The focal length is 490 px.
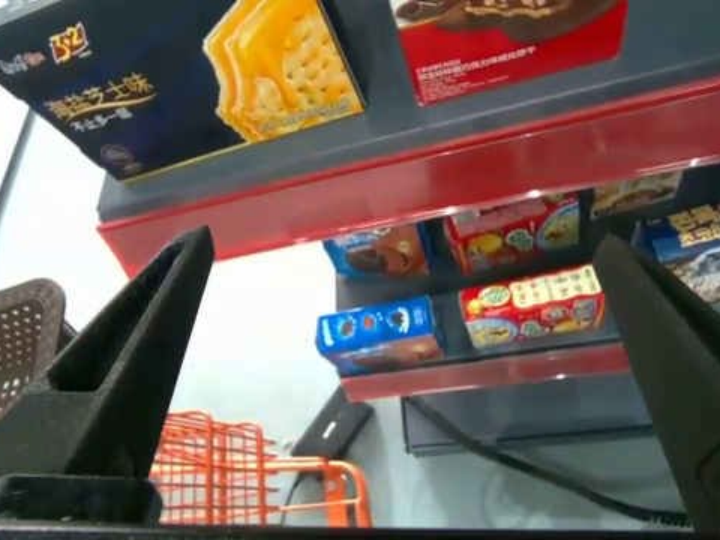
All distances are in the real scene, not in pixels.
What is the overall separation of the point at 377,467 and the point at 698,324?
103.3cm

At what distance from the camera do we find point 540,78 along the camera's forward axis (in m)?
0.231

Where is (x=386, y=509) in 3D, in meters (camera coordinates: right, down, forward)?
(0.054, 0.493, 1.003)

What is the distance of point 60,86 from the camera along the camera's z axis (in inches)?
9.33

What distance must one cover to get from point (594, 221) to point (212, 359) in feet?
3.432

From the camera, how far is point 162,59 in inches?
8.96

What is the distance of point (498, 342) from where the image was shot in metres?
0.565

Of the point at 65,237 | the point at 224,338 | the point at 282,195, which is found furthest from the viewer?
the point at 65,237

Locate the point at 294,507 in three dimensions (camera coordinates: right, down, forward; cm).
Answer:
(-13.6, 49.4, 101.1)

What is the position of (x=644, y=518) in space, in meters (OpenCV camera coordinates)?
(0.510, 0.445, 0.863)

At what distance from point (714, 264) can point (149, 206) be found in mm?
473

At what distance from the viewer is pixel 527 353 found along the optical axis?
55.6 cm

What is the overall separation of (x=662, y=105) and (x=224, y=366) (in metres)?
1.228

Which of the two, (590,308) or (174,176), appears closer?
(174,176)

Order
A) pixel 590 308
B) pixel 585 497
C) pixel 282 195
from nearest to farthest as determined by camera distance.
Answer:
1. pixel 282 195
2. pixel 590 308
3. pixel 585 497

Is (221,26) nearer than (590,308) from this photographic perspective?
Yes

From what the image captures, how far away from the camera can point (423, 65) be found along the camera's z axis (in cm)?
22.7

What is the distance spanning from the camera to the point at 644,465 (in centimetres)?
88.7

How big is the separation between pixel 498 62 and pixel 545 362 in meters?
0.420

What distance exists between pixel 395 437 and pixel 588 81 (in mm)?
947

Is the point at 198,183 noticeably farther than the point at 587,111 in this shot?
Yes

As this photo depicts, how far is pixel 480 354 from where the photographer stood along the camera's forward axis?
0.572 metres

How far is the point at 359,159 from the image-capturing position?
25.4 cm
